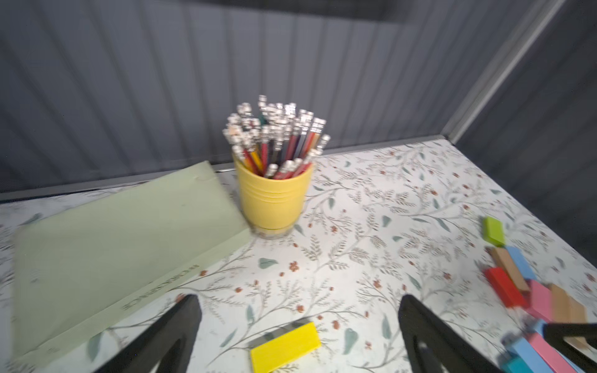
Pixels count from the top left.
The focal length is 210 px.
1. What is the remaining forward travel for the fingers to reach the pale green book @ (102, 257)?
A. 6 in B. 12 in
A
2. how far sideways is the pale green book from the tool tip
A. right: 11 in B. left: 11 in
B
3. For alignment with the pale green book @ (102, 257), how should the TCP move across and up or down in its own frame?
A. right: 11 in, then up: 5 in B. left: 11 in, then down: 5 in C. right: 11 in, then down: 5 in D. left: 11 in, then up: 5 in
B
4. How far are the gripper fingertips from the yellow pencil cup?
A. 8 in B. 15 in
A
